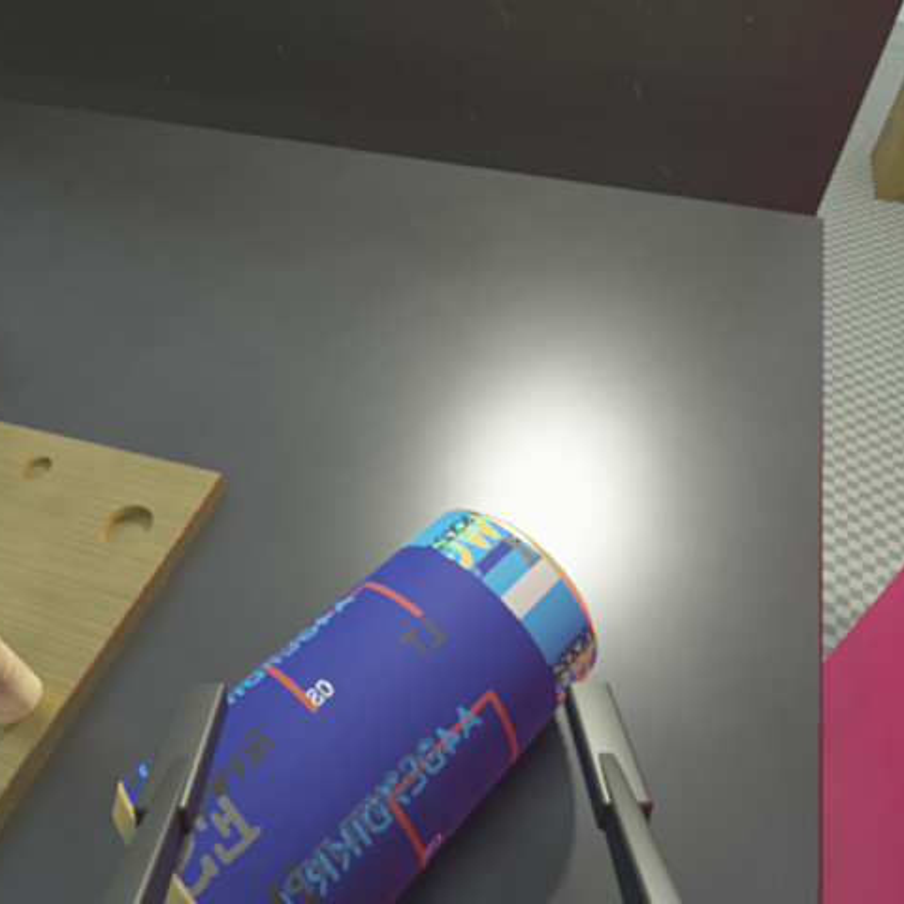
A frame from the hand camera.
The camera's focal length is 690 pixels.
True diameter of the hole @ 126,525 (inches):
0.8
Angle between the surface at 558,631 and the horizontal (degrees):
49
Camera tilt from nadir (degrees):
44
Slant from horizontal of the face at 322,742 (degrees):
11
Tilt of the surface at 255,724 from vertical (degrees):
73
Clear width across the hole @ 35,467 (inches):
0.5
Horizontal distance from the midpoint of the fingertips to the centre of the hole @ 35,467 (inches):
8.2
